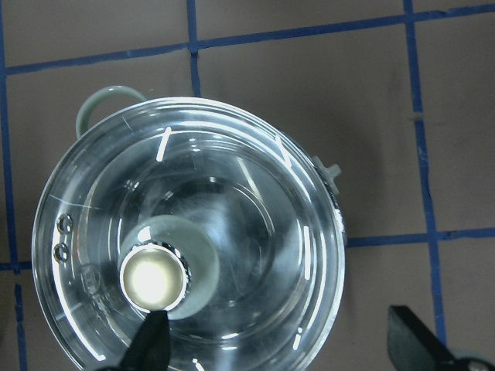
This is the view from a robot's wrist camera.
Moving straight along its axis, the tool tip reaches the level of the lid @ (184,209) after 20.1 centimeters.
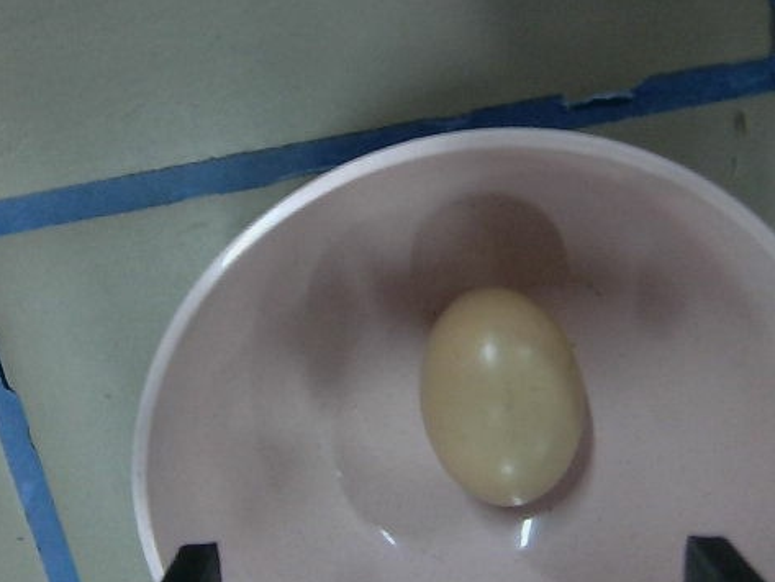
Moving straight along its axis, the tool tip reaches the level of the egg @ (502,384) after 2.9 centimeters.
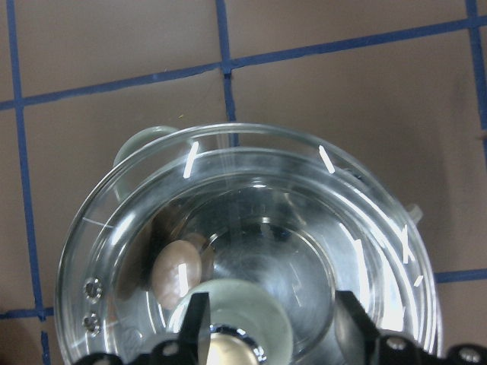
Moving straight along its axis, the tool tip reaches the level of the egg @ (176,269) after 13.4 centimeters.
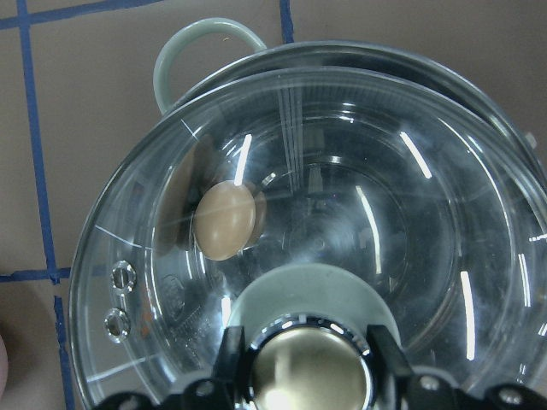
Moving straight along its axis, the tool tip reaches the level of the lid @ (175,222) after 9.5 centimeters.
